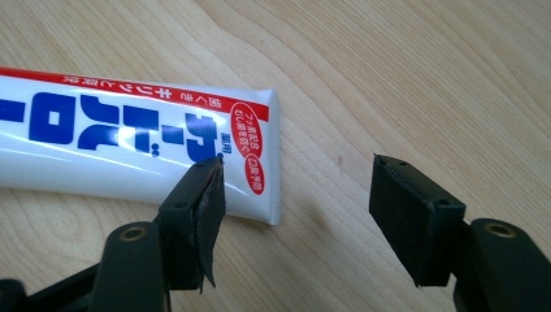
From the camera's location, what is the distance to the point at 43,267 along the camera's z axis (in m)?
0.106

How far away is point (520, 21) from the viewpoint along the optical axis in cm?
19.2

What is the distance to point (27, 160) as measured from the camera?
0.101 m

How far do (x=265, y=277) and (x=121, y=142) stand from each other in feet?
0.258

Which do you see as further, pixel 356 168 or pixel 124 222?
pixel 356 168

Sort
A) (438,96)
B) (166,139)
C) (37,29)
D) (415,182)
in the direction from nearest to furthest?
1. (415,182)
2. (166,139)
3. (37,29)
4. (438,96)

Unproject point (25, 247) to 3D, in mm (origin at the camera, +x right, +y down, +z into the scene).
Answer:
(-95, 35, 107)

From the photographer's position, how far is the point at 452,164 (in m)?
0.148

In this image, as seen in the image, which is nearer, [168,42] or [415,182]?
[415,182]

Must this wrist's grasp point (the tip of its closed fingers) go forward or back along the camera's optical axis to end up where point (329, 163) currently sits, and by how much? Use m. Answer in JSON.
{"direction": "forward", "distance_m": 0.025}

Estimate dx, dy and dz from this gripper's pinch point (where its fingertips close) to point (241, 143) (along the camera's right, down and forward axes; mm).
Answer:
(-23, -12, 8)

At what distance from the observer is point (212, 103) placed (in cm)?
12.0

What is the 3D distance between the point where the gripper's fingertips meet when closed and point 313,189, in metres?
0.024

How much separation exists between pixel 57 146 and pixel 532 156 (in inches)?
9.08

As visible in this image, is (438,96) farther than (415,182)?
Yes

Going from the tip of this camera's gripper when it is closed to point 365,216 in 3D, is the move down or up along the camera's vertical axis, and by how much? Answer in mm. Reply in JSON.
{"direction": "down", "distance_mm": 22}

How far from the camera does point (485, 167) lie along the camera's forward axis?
15.1cm

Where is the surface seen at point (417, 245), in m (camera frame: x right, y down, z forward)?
(0.037, 0.023, 0.072)

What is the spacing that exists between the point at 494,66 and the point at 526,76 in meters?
0.022

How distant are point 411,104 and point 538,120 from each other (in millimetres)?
82

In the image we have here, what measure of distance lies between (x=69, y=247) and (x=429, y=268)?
0.125m

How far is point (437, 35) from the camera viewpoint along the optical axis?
176 millimetres

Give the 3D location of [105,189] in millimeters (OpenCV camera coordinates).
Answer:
(-66, 13, 109)

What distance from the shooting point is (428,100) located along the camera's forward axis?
15.8cm

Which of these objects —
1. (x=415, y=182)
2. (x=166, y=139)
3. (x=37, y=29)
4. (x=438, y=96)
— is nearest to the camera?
(x=415, y=182)

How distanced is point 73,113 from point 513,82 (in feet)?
0.771

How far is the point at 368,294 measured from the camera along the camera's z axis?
121 millimetres
